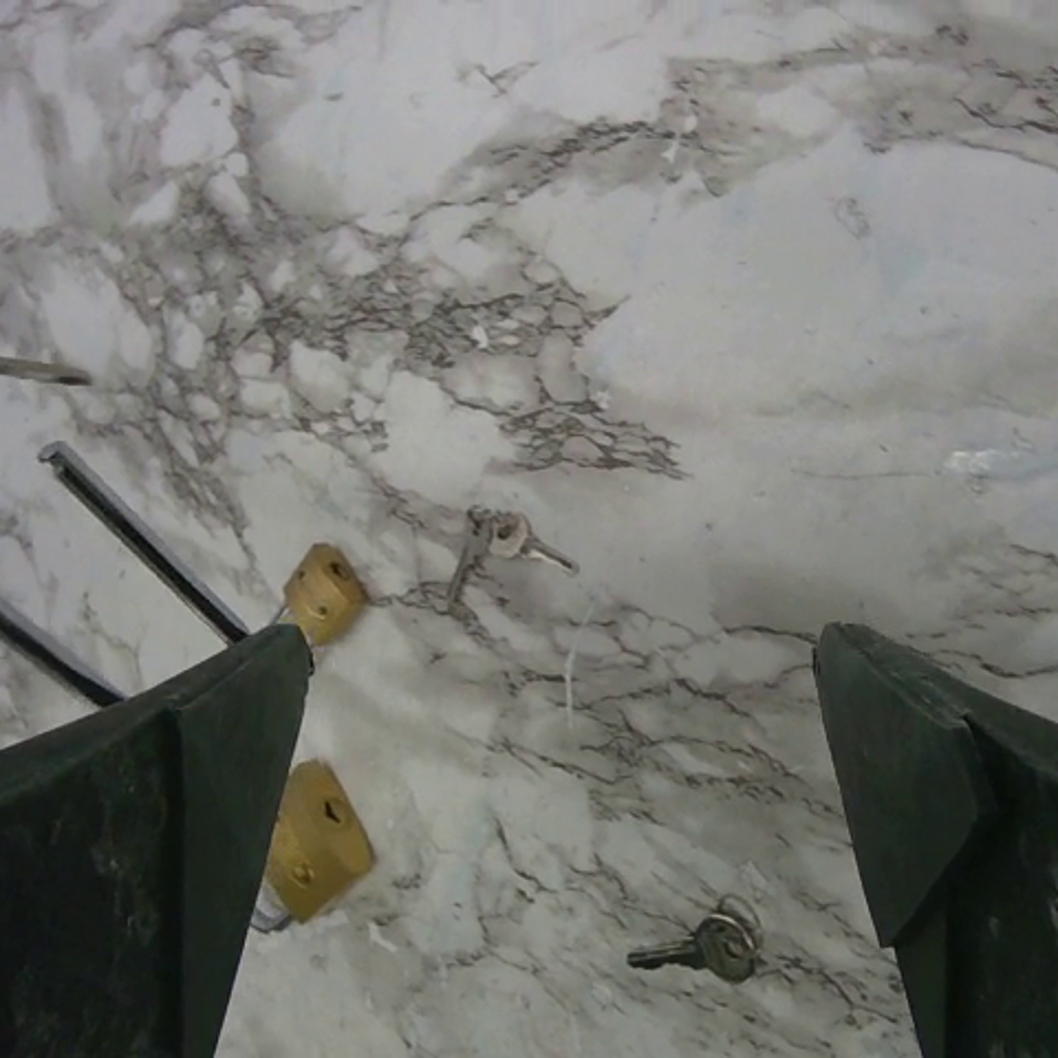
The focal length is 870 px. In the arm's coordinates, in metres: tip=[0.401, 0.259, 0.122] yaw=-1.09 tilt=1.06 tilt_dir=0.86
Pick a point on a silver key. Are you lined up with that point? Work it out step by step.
Silver key: at (726, 942)
Going straight down, the gripper lands at: (782, 618)
Error right in the image ≈ -0.020 m
Error up in the image ≈ -0.092 m
Image right, in the arm's axes = (cos(yaw), sin(yaw)) = (cos(-1.09), sin(-1.09)) = (0.462, -0.887)
Image up, in the arm's axes = (-sin(yaw), cos(yaw)) = (0.887, 0.462)
Move = error right × image right + error up × image up = -0.020 × (0.462, -0.887) + (-0.092) × (0.887, 0.462) = (-0.091, -0.025) m
Target = tip + move = (0.401, 0.259) + (-0.091, -0.025) = (0.310, 0.234) m
Distance to move = √((-0.091)² + (-0.025)²) = 0.094 m
Lined up (within 0.02 m)? 0.094 ≥ 0.02, so no
